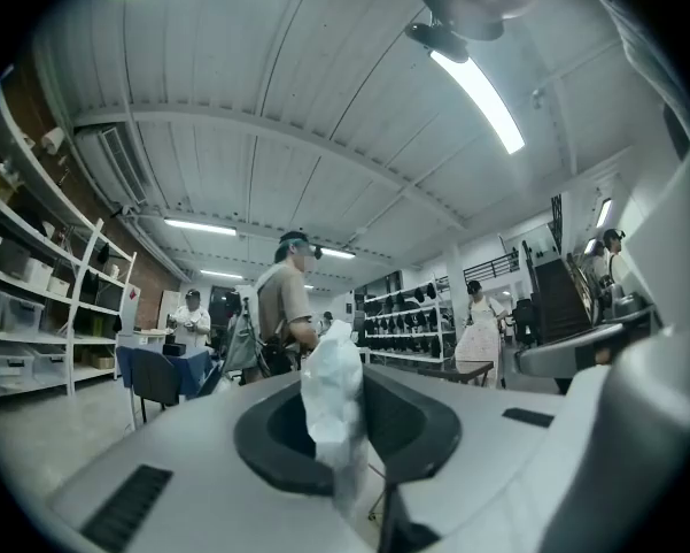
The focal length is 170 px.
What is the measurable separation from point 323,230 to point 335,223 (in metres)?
0.303

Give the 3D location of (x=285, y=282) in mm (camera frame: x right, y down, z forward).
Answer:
(-267, 26, 747)

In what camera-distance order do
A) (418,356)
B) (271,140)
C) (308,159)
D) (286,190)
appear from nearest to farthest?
1. (271,140)
2. (308,159)
3. (286,190)
4. (418,356)

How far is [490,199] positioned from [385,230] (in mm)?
1881

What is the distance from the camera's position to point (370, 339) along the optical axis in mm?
3771

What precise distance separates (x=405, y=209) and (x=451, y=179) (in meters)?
0.828

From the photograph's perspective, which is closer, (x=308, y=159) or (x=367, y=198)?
(x=308, y=159)

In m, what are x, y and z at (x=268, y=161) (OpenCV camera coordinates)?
(-0.883, -1.335, 1.679)

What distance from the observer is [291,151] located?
5.228 feet

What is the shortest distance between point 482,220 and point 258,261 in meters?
4.972

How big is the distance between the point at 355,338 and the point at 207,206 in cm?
411.5

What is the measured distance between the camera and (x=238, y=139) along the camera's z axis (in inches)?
53.22

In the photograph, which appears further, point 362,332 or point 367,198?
point 362,332

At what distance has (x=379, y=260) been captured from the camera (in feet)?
13.365

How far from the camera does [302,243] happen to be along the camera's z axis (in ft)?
3.248

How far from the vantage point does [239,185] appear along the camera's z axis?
1.954 meters

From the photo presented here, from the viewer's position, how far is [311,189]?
2.156 metres

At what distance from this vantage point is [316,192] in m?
2.222

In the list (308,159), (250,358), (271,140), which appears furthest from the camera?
(308,159)

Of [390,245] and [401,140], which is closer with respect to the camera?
[401,140]

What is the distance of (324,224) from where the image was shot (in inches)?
115.54

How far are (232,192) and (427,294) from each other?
336.8cm

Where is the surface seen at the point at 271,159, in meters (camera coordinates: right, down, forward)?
(-0.835, -1.348, 1.661)
